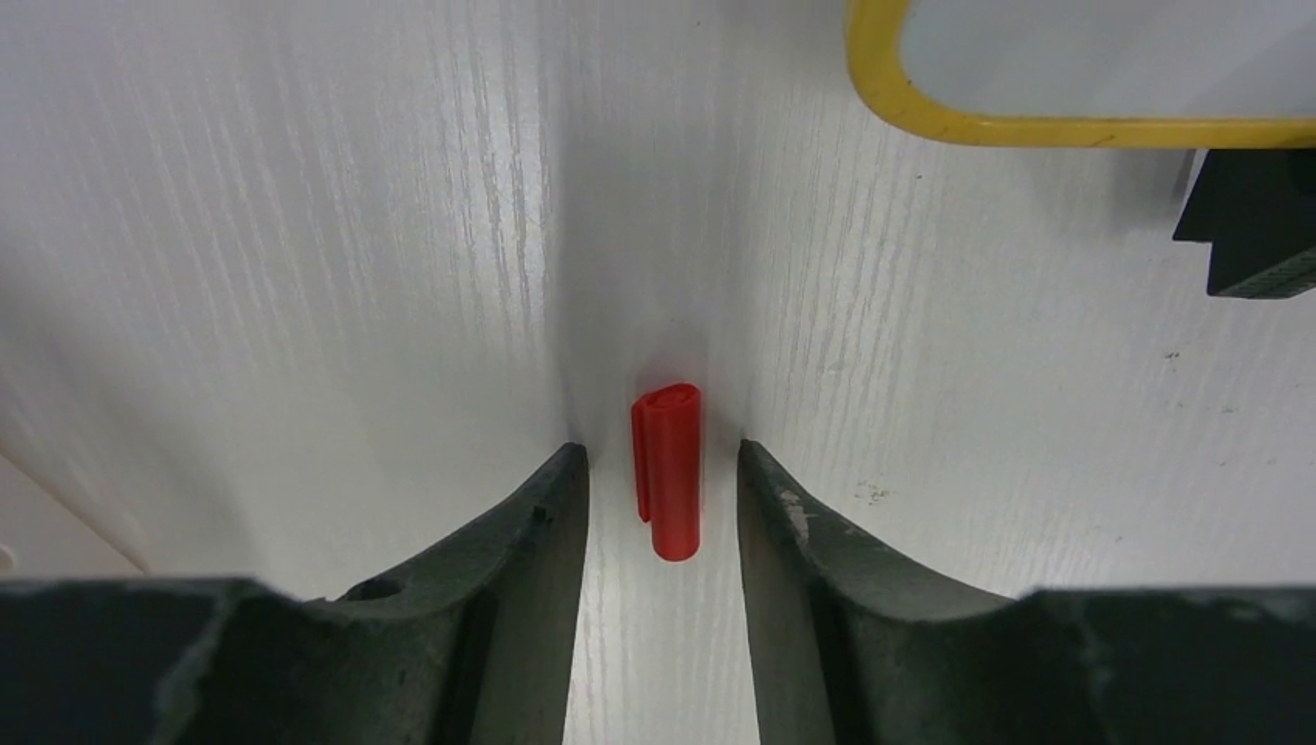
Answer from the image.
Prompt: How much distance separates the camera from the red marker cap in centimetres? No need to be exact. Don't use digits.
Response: fourteen centimetres

